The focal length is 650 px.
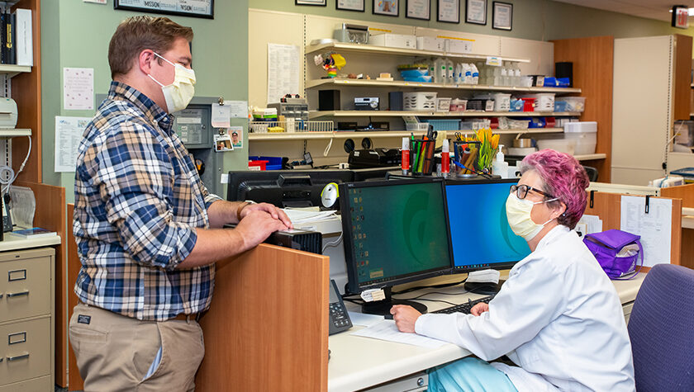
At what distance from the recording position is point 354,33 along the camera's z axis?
5.39m

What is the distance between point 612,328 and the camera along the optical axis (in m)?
1.78

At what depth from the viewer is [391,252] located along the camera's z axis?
7.02ft

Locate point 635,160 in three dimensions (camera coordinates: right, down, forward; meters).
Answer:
(3.33, -0.41, 7.51)

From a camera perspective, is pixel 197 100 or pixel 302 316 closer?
pixel 302 316

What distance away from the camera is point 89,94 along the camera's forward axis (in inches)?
134

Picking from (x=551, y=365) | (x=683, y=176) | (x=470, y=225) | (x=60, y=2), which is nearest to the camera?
(x=551, y=365)

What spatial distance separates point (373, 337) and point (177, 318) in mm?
572

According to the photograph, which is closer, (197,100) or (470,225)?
(470,225)

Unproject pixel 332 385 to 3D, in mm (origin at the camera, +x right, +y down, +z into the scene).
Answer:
(-35, 454, 1556)

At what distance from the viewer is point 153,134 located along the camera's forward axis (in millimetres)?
1591

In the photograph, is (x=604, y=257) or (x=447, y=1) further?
(x=447, y=1)

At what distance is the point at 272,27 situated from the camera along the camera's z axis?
16.8 ft

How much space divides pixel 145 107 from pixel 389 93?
437cm

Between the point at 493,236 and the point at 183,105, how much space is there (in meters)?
1.27

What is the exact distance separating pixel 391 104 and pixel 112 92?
169 inches

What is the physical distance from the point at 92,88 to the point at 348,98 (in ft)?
8.80

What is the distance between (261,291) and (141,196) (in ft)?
1.24

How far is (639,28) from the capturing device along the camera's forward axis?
9125 millimetres

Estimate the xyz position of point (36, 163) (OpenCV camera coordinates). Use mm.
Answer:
(-1679, -174, 3521)

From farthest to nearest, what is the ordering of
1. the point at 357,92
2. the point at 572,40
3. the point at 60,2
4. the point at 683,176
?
the point at 572,40
the point at 357,92
the point at 683,176
the point at 60,2

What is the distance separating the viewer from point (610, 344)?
1784 millimetres

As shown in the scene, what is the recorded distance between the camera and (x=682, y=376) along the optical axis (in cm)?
180
